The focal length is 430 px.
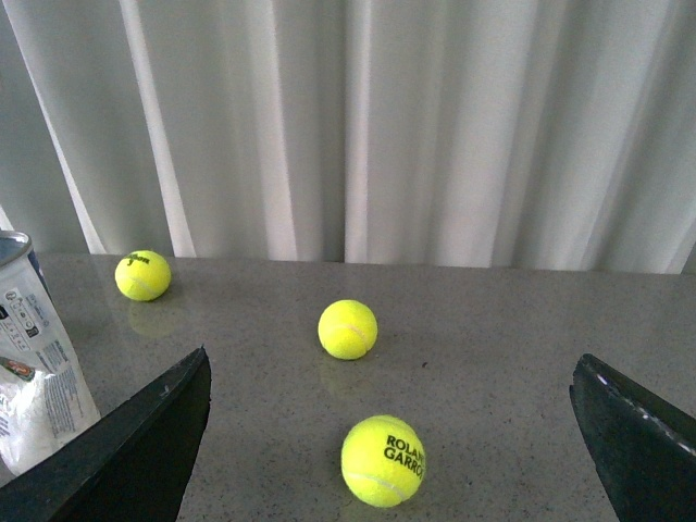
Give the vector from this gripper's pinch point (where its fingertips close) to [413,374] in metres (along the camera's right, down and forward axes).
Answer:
(0.066, 0.099, 0.386)

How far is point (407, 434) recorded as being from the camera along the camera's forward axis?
0.349 m

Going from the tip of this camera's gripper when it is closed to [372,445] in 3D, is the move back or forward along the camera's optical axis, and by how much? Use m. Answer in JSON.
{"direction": "forward", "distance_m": 0.235}

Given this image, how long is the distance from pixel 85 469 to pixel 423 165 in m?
0.631

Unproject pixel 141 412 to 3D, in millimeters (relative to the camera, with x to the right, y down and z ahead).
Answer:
(-36, 26, 75)

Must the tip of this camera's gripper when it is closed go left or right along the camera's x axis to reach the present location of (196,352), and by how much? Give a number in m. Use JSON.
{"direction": "left", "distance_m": 0.041}

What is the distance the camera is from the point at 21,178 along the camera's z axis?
67.9 cm

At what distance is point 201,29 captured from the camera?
0.560 meters

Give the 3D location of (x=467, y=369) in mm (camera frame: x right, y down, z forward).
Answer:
(136, 118, 494)

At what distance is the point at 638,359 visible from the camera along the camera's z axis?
51.2 centimetres

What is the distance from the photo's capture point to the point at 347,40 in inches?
21.44

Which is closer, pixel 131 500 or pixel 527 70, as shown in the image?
pixel 131 500

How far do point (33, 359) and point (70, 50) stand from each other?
479 mm

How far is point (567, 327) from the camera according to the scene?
56.3 centimetres

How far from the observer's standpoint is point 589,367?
0.094 meters

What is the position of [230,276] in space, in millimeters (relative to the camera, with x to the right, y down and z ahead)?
(-185, 16, 678)

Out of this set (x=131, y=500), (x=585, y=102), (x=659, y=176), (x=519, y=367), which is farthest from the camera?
(x=659, y=176)

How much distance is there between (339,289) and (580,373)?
0.551m

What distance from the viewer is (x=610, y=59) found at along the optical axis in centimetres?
54.4

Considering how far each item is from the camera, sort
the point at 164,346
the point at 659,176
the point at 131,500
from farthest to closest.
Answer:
the point at 659,176
the point at 164,346
the point at 131,500

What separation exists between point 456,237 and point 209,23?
0.461m

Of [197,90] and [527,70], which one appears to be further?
[197,90]

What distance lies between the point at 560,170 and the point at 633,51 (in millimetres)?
170

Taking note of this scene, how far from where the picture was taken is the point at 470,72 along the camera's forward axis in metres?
0.561

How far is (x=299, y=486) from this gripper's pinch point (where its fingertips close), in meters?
0.318

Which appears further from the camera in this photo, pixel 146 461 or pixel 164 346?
pixel 164 346

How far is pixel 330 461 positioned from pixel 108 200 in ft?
1.816
